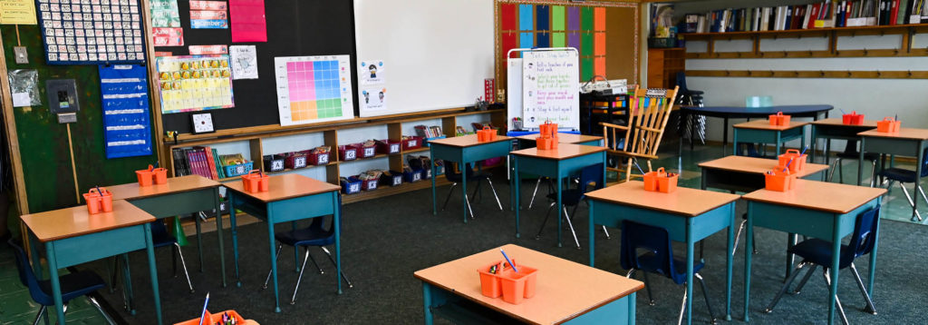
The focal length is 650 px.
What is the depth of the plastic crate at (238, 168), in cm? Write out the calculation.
Edges: (223, 172), (254, 168)
Actual size ≈ 30.0 cm
Size in the image = √((254 − 223)² + (172 − 168)²) = 31 px
Distance = focal length × actual size ÷ size in the image = 650 × 30.0 ÷ 31 = 629.0 cm
